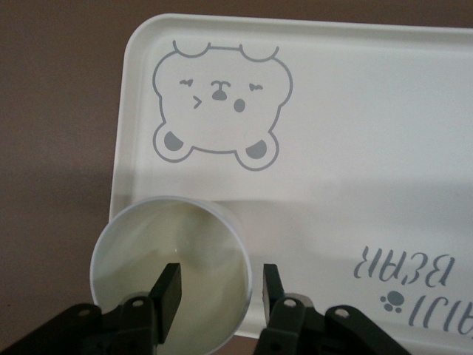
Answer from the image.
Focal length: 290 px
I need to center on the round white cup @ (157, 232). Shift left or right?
Left
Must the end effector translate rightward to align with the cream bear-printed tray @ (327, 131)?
Yes
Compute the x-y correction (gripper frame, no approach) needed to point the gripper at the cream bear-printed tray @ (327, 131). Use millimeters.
Right 73 mm and up 94 mm
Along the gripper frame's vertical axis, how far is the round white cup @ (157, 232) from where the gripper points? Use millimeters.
Up 25 mm
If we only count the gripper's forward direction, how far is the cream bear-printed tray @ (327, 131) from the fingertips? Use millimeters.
48 mm
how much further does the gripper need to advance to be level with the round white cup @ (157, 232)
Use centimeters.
2.8 cm
